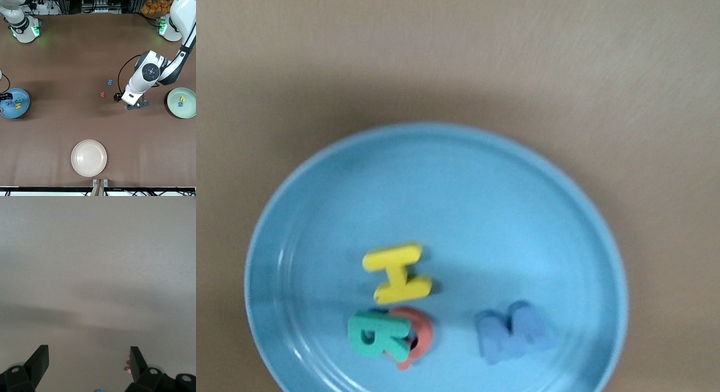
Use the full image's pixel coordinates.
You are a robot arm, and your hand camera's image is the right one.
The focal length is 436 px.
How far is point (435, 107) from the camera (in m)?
0.211
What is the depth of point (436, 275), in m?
0.235
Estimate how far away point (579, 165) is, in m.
0.216
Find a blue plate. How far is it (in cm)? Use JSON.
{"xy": [440, 172], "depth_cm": 21.2}
